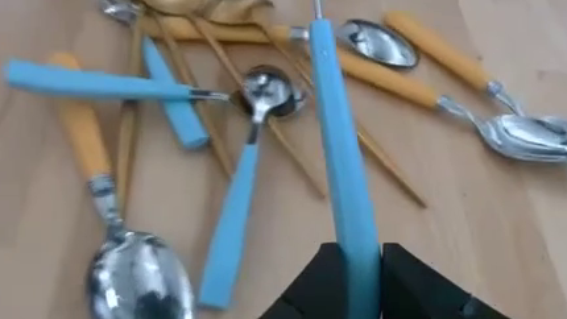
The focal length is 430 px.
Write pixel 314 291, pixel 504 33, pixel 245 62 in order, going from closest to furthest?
pixel 314 291 < pixel 245 62 < pixel 504 33

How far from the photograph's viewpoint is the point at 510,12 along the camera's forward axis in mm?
359

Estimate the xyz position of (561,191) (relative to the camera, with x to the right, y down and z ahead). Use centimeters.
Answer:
(17.7, 2.0, 25.7)

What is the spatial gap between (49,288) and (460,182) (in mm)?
224

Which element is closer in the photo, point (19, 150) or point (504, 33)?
point (19, 150)

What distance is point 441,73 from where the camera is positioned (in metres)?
0.305

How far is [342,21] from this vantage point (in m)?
0.323

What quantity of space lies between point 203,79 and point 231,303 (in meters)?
0.140

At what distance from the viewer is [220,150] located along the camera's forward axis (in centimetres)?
24.0

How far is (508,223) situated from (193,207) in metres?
0.180

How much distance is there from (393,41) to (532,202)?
14.5 centimetres

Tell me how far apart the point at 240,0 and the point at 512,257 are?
240 mm

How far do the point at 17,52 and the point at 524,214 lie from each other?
318 millimetres

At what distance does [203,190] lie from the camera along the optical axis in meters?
0.229

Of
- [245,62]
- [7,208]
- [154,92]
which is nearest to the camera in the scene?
[7,208]

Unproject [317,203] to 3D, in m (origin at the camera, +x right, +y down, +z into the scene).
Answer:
(0.019, 0.024, 0.233)

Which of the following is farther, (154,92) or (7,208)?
(154,92)

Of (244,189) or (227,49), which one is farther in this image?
(227,49)

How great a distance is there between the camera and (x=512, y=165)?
0.264 metres

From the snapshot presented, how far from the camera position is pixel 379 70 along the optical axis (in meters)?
0.284

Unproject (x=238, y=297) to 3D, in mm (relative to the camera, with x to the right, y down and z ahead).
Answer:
(-21, 65, 199)

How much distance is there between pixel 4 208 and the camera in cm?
21.2

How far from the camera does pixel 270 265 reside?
210 millimetres
